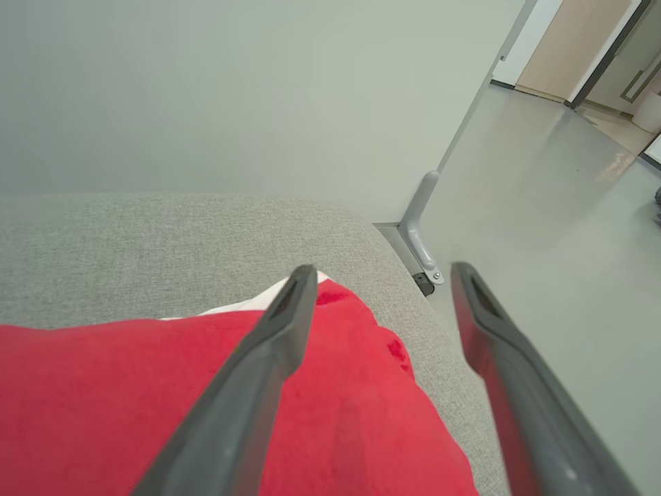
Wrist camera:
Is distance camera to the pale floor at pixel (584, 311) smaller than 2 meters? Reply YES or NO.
YES.
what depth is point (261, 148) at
About 0.604 meters.
